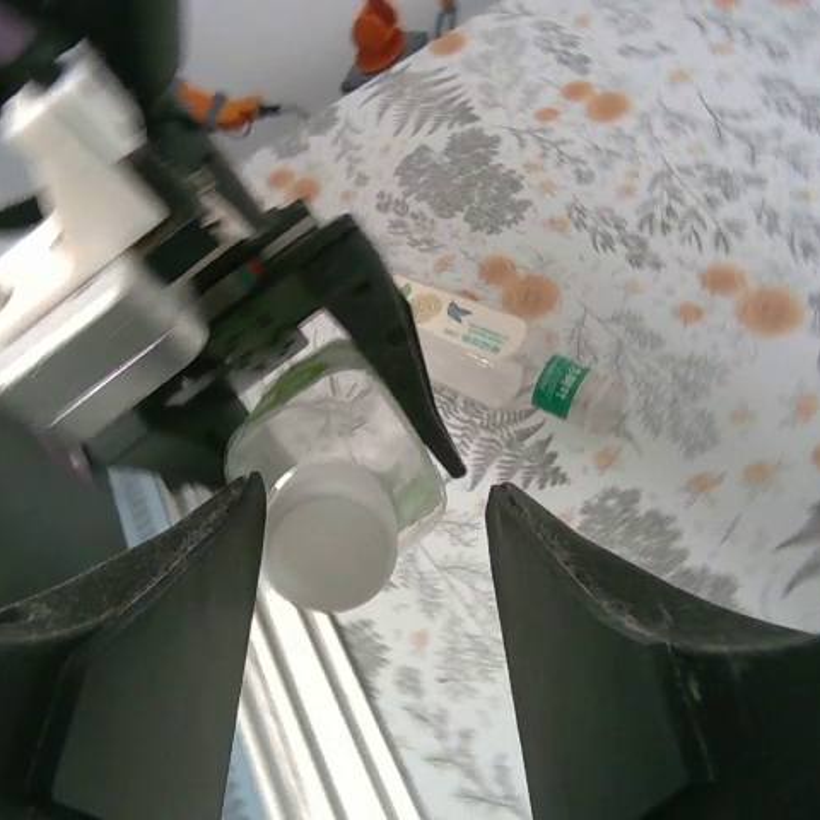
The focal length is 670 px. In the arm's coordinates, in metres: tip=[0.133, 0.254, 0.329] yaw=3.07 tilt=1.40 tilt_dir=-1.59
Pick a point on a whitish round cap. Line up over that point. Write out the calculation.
Whitish round cap: at (332, 521)
Where the gripper would land: (379, 499)
Error right in the picture ≈ -0.011 m
Error up in the picture ≈ -0.005 m
Picture right, in the arm's axes = (cos(yaw), sin(yaw)) = (cos(3.07), sin(3.07)) = (-0.997, 0.072)
Picture up, in the arm's axes = (-sin(yaw), cos(yaw)) = (-0.072, -0.997)
Move = error right × picture right + error up × picture up = -0.011 × (-0.997, 0.072) + (-0.005) × (-0.072, -0.997) = (0.011, 0.004) m
New position = tip + move = (0.133, 0.254) + (0.011, 0.004) = (0.144, 0.258) m
Length of the move = √(0.011² + 0.004²) = 0.012 m
Lined up before moving (within 0.02 m)? 0.012 < 0.02, so yes
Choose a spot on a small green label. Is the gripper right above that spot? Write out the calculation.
Small green label: at (559, 380)
Where the gripper would land: (379, 499)
Error right in the picture ≈ 0.037 m
Error up in the picture ≈ 0.188 m
Picture right, in the arm's axes = (cos(yaw), sin(yaw)) = (cos(3.07), sin(3.07)) = (-0.997, 0.072)
Picture up, in the arm's axes = (-sin(yaw), cos(yaw)) = (-0.072, -0.997)
Move = error right × picture right + error up × picture up = 0.037 × (-0.997, 0.072) + 0.188 × (-0.072, -0.997) = (-0.050, -0.185) m
New position = tip + move = (0.133, 0.254) + (-0.050, -0.185) = (0.083, 0.069) m
Length of the move = √((-0.050)² + (-0.185)²) = 0.192 m
Lined up (within 0.02 m)? 0.192 ≥ 0.02, so no
